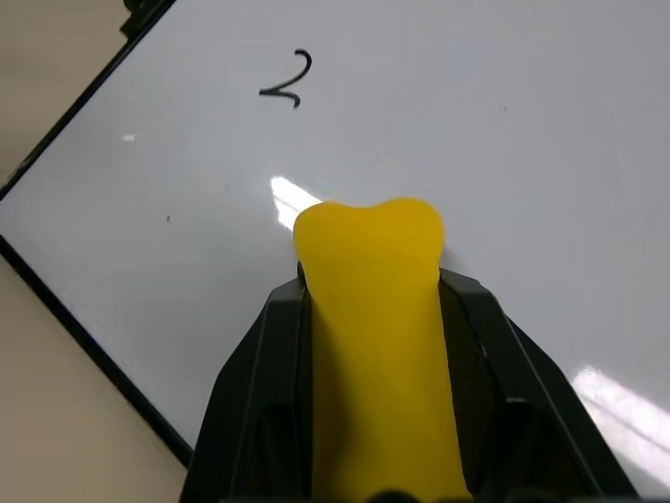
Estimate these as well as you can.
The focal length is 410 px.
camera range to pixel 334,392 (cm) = 8.4
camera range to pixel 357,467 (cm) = 7.9
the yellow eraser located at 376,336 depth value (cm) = 8.8
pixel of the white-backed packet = Not in frame.
